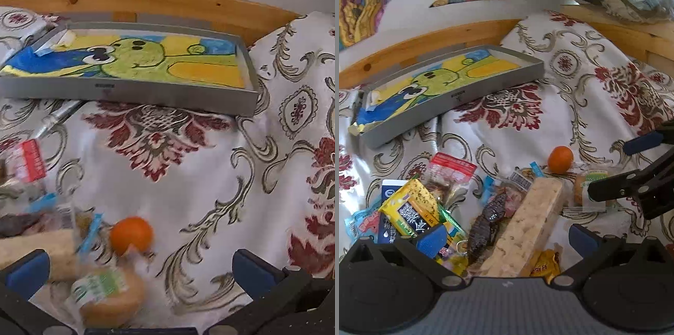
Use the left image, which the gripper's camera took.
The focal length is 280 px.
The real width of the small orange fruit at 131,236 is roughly 39 millimetres.
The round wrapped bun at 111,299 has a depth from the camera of 173 millimetres.
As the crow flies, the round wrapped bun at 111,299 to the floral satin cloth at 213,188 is 149 millimetres.
